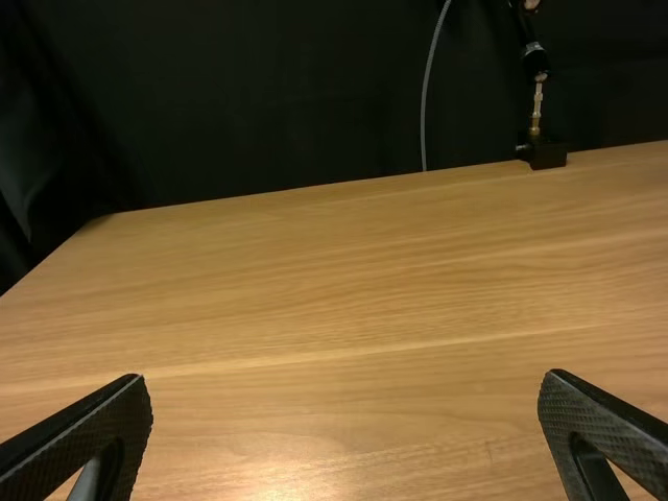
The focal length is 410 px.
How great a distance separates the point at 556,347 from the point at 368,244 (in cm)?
21.2

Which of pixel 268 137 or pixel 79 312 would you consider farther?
pixel 268 137

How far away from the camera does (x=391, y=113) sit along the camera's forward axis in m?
0.647

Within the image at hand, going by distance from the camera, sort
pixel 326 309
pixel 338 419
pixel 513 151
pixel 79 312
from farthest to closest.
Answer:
pixel 513 151 > pixel 79 312 > pixel 326 309 > pixel 338 419

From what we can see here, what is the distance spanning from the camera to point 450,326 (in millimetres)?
321

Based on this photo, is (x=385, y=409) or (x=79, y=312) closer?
(x=385, y=409)

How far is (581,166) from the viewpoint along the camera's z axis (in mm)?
548

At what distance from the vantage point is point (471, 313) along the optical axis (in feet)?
1.082

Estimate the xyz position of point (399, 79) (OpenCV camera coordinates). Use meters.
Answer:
(0.094, -0.258, 0.623)

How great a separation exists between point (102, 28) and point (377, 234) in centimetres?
49.7

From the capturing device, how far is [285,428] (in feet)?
0.856

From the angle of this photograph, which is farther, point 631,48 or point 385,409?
point 631,48

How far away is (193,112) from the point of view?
0.637 meters

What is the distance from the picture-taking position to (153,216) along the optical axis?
60.4cm

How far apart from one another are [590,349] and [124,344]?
0.371 meters

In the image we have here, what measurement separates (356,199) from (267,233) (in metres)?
0.130

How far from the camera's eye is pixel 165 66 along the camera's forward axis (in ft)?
1.980

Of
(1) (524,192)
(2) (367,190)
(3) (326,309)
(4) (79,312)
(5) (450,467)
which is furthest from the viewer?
(2) (367,190)

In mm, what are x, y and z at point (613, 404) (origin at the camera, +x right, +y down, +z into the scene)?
(47, 27, 69)

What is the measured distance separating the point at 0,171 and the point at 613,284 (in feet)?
2.363

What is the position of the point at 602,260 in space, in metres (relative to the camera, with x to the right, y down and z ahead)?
(0.240, 0.011, 0.366)

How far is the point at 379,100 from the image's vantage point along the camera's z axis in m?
0.638

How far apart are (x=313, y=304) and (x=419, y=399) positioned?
0.137 metres
